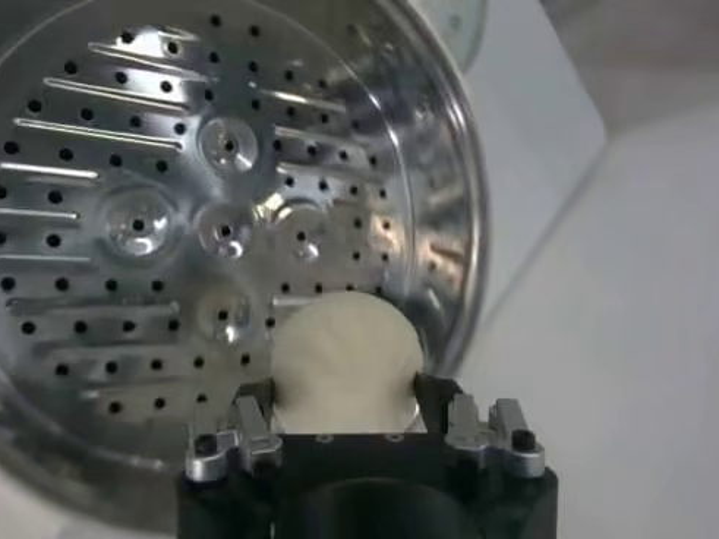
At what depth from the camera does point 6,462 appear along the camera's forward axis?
0.192 meters

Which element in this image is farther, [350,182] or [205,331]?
[350,182]

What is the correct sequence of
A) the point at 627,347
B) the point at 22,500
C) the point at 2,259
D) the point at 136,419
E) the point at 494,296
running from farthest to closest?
the point at 494,296
the point at 627,347
the point at 136,419
the point at 2,259
the point at 22,500

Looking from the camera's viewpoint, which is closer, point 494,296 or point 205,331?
point 205,331

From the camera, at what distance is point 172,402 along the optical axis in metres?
0.278

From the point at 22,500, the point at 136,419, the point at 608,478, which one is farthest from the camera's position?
the point at 608,478

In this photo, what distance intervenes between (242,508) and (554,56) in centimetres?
69.5

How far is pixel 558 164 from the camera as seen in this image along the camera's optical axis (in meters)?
0.670

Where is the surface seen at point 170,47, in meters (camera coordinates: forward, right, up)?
(0.272, -0.109, 0.128)

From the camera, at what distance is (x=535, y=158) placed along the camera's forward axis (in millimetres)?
646

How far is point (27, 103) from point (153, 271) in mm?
106

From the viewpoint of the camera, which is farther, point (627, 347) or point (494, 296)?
point (494, 296)

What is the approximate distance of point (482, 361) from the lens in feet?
1.879

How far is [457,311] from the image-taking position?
1.009ft

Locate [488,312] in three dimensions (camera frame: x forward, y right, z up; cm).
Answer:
(61.2, 15.9, -5.4)

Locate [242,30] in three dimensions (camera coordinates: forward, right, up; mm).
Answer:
(294, -72, 147)

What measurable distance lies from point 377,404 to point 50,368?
0.570 feet

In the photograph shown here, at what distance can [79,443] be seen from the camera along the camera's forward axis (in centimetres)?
25.0

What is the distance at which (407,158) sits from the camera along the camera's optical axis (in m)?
0.341

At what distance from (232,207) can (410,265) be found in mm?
129

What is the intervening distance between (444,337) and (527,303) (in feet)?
1.074

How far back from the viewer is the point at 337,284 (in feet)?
1.078

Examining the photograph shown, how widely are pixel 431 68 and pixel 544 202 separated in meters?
0.424
